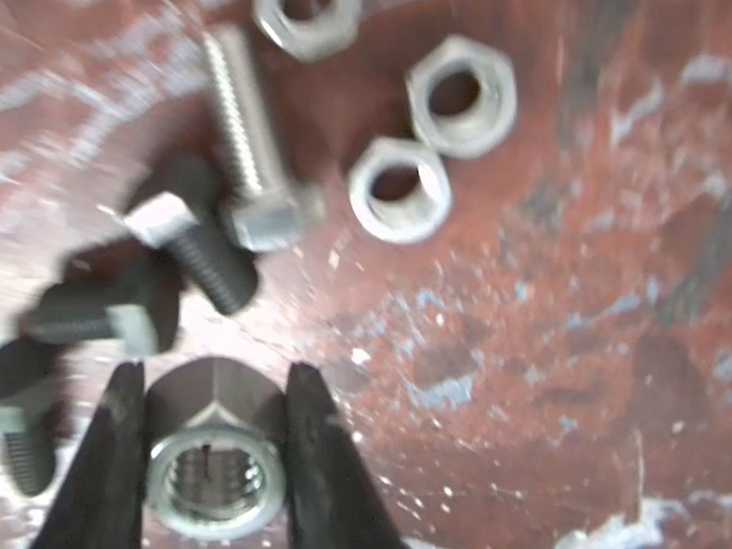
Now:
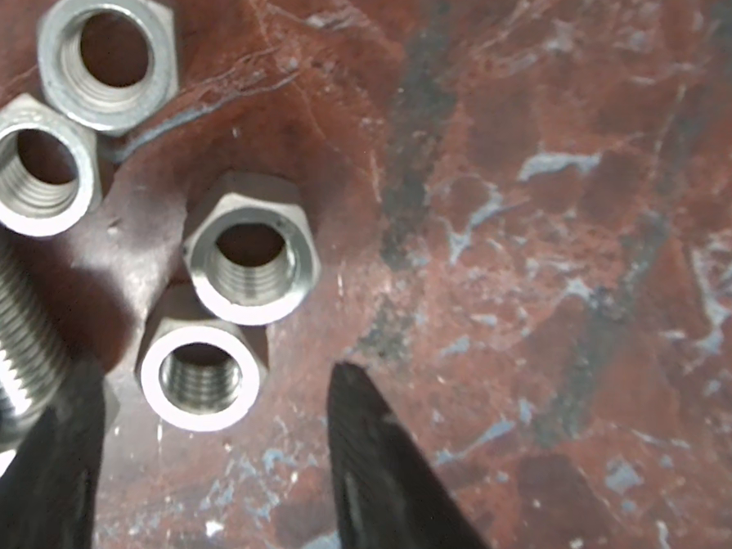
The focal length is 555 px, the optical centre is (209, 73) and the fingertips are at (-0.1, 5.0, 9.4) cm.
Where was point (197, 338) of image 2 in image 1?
[403, 162]
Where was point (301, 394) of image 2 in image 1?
[460, 243]
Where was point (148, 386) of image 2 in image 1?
[355, 195]
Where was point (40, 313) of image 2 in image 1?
[275, 124]
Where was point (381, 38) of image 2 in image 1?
out of view
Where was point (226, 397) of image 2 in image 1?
[416, 218]
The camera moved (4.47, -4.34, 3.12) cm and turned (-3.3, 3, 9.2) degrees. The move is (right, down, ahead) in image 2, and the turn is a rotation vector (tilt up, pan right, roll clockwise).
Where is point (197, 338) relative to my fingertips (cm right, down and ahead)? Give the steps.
In image 1: (403, 162)
Lens distortion: small
Corrected for the turn = (403, 162) rotated by (3.3, -3, -9.2) degrees = (379, 99)
Parallax in y = 99 − 338 = -239 px
Pixels from centre = 99 − 73 = 26 px
Depth = (focal length × move down − pixels from centre × move ahead) ÷ parallax = (555 × (-4.34) − 26 × 3.12) ÷ (-239) = (-2408.7 − 81.12) ÷ (-239) = -2489.82 ÷ (-239) = 10.4 cm
Right of the camera ≈ -0.2 cm
Down from the camera ≈ 4.6 cm
Offset = (right, down, depth) − fingertips = (-0.2, 4.6, 10.4) − (-0.1, 5.0, 9.4) = (-0.1, -0.4, 1.0) cm
Between the fingers? maybe
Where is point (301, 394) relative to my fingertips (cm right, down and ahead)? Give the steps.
In image 1: (460, 243)
Lens distortion: small
Corrected for the turn = (460, 243) rotated by (3.3, -3, -9.2) degrees = (443, 167)
Parallax in y = 167 − 394 = -227 px
Pixels from centre = 167 − 73 = 94 px
Depth = (focal length × move down − pixels from centre × move ahead) ÷ parallax = (555 × (-4.34) − 94 × 3.12) ÷ (-227) = (-2408.7 − 293.28) ÷ (-227) = -2701.98 ÷ (-227) = 11.9 cm
Right of the camera ≈ 2.0 cm
Down from the camera ≈ 6.5 cm
Offset = (right, down, depth) − fingertips = (2.0, 6.5, 11.9) − (-0.1, 5.0, 9.4) = (2.1, 1.5, 2.5) cm
Between the fingers? no
